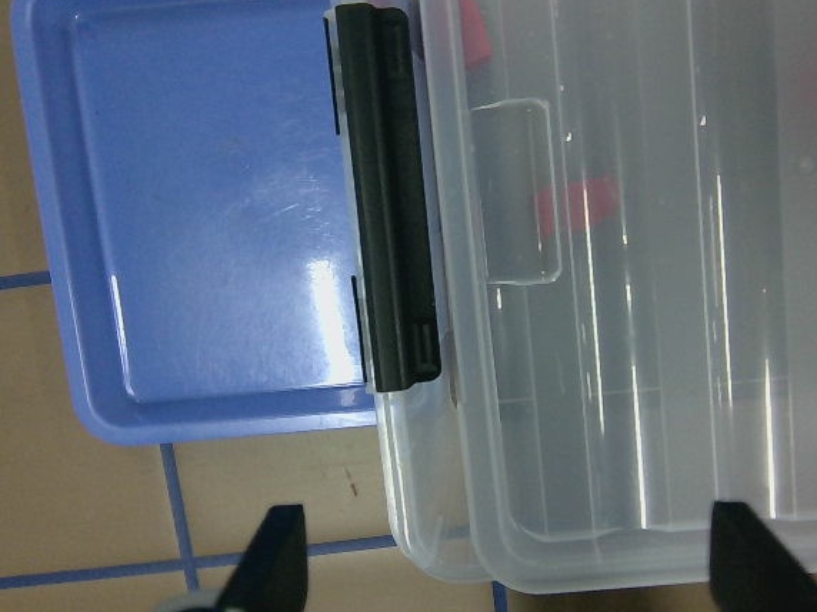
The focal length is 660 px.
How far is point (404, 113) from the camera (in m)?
0.307
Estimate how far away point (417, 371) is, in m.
0.319
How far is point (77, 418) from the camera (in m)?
0.503
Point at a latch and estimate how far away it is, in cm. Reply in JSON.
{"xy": [389, 199], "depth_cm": 30.6}
